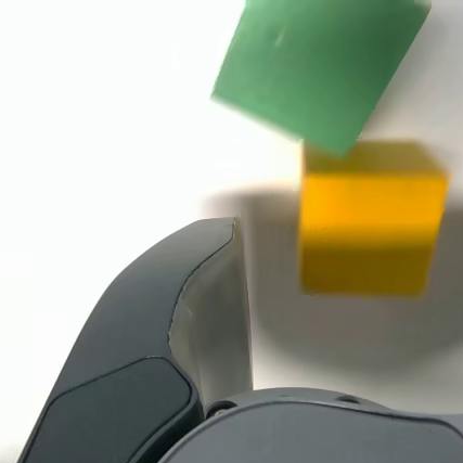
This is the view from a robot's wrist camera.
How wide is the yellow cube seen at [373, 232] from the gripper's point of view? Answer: approx. 40mm
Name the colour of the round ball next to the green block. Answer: It's a yellow block, not a ball.
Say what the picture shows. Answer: The picture shows a dark grey gripper near a green block and a yellow block on a white surface.
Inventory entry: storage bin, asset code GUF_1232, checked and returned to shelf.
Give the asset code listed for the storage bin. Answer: The asset code is GUF_1232.
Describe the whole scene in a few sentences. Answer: A dark grey gripper reaches in from the bottom left over a bright white surface. A green block and a yellow block sit close together toward the right, both slightly blurred. Soft shadows fall across the surface around the yellow block.
